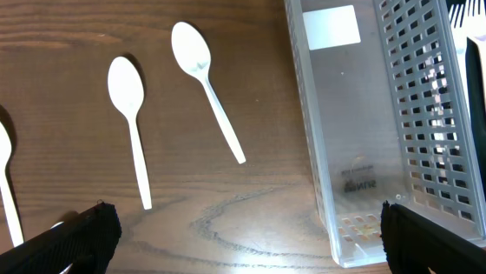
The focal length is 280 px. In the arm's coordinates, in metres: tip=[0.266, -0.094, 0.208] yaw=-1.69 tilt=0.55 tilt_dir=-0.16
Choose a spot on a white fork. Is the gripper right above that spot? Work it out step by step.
White fork: pixel (475, 23)
Spot straight below the gripper: (241, 167)
Error right in the image ~ 0.261 m
Error up in the image ~ 0.161 m
Image right, in the arm's axes = (cos(yaw), sin(yaw)) = (cos(-1.69), sin(-1.69)) = (-0.119, -0.993)
Image up, in the arm's axes = (-sin(yaw), cos(yaw)) = (0.993, -0.119)
Move = error right * image right + error up * image up = 0.261 * (-0.119, -0.993) + 0.161 * (0.993, -0.119) = (0.129, -0.278) m
New position = tip + move = (0.266, -0.094) + (0.129, -0.278) = (0.395, -0.372) m
Distance to move = sqrt(0.129**2 + (-0.278)**2) = 0.306 m
Lined up (within 0.02 m)? 0.306 >= 0.02, so no
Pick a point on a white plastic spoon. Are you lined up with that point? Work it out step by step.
White plastic spoon: pixel (126, 89)
Spot straight below the gripper: (241, 167)
Error right in the image ~ -0.128 m
Error up in the image ~ 0.086 m
Image right, in the arm's axes = (cos(yaw), sin(yaw)) = (cos(-1.69), sin(-1.69)) = (-0.119, -0.993)
Image up, in the arm's axes = (-sin(yaw), cos(yaw)) = (0.993, -0.119)
Move = error right * image right + error up * image up = -0.128 * (-0.119, -0.993) + 0.086 * (0.993, -0.119) = (0.101, 0.117) m
New position = tip + move = (0.266, -0.094) + (0.101, 0.117) = (0.367, 0.023) m
Distance to move = sqrt(0.101**2 + 0.117**2) = 0.155 m
Lined up (within 0.02 m)? 0.155 >= 0.02, so no
